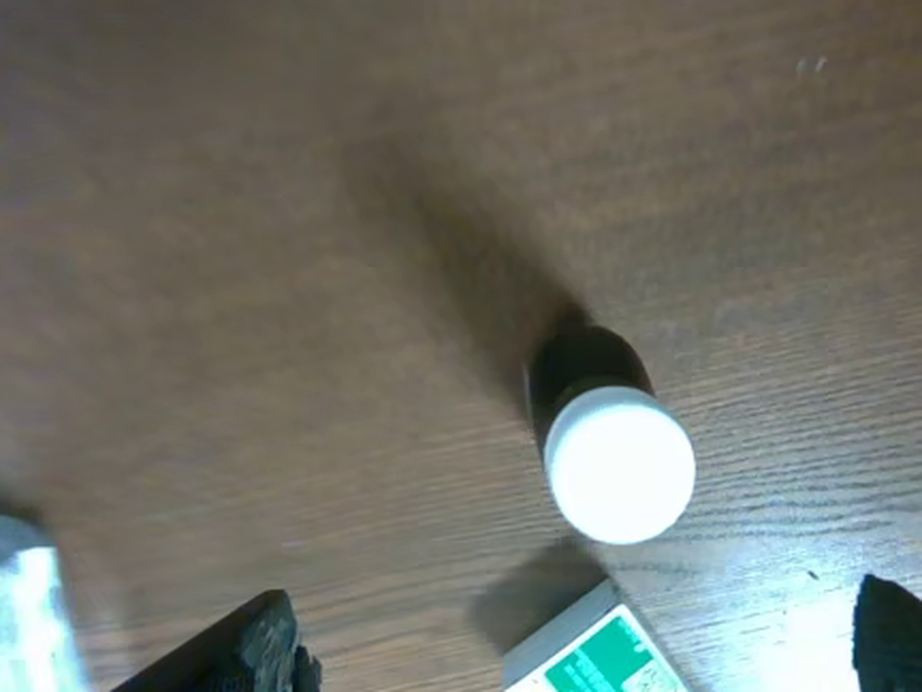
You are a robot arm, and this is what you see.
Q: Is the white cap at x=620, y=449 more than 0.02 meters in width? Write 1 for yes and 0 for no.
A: 1
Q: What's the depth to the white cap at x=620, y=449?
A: I'd estimate 14 centimeters.
